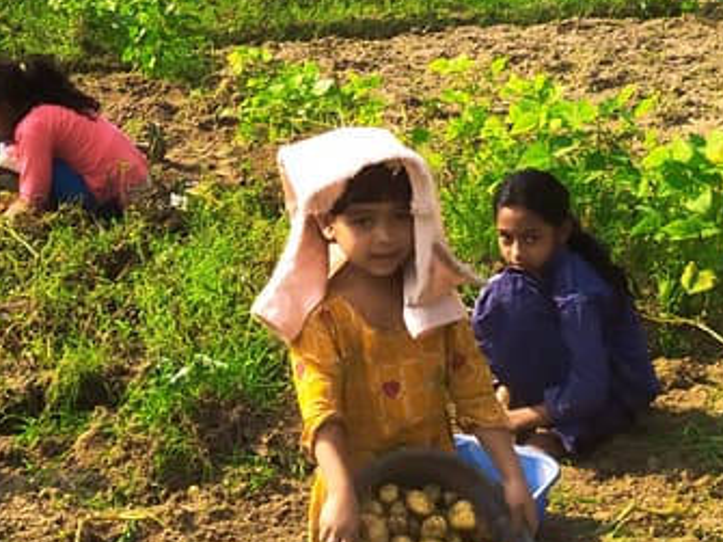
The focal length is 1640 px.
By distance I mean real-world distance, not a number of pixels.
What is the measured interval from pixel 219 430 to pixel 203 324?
2.29 feet

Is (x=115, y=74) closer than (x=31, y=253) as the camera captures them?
No

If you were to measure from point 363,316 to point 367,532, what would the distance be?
0.45 metres

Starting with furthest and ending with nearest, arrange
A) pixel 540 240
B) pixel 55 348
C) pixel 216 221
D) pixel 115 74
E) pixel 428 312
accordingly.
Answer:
pixel 115 74
pixel 216 221
pixel 55 348
pixel 540 240
pixel 428 312

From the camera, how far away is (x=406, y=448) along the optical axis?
3235 millimetres

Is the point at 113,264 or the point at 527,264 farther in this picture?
the point at 113,264

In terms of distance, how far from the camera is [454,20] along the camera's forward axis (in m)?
10.4

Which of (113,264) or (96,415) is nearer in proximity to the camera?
(96,415)

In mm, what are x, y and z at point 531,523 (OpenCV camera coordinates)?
(320, 476, 3118)

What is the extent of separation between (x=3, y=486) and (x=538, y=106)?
2.32 metres

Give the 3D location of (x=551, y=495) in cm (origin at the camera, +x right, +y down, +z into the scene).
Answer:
(50, 60, 439)

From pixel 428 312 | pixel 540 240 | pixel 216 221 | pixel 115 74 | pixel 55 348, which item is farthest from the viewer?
pixel 115 74

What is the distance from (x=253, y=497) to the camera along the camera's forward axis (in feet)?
14.6

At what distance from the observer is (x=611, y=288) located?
176 inches

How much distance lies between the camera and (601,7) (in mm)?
10596

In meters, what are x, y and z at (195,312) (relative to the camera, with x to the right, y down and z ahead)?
(-0.55, 0.14, 5.42)

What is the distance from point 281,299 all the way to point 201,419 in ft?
5.23

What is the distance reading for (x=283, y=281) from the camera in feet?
10.4

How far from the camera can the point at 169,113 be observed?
8304 mm

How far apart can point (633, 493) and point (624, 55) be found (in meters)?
5.33

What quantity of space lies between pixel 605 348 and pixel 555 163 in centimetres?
117

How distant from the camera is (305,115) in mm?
7037

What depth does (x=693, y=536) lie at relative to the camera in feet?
13.7
